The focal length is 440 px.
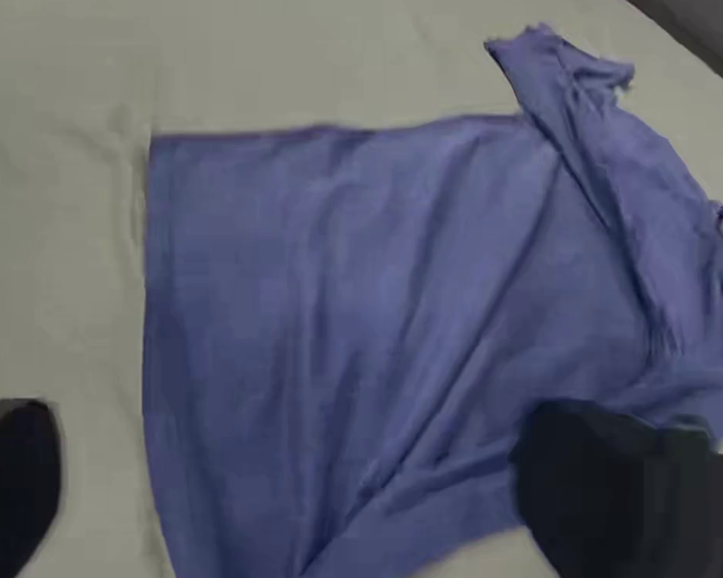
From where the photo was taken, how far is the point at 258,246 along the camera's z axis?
278 mm

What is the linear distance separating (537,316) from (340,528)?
0.594 feet

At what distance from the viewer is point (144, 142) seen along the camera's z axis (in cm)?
30.4

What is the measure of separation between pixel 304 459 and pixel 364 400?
0.150ft

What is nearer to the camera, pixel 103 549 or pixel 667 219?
pixel 103 549

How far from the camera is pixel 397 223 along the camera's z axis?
1.016 feet

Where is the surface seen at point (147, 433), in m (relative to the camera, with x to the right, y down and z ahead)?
(-0.105, 0.079, 0.204)

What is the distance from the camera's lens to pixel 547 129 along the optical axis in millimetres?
409

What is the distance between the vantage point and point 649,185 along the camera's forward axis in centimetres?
39.5

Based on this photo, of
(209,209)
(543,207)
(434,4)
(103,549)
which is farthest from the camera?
(434,4)

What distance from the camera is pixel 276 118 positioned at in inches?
13.76

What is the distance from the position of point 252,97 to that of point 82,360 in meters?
0.266

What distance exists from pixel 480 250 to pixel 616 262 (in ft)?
0.428

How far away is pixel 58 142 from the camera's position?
286mm

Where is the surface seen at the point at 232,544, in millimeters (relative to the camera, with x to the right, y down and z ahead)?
(-55, 126, 187)

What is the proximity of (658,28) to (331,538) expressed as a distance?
118.6 cm

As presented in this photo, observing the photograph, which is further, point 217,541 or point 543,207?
point 543,207

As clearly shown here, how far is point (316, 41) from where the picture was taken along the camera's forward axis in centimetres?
43.1

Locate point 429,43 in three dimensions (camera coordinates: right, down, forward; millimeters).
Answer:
(93, -291, 477)

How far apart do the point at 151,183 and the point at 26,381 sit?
0.163 metres

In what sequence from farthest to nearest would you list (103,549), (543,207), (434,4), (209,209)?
(434,4), (543,207), (209,209), (103,549)

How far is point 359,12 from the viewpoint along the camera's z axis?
0.492 m
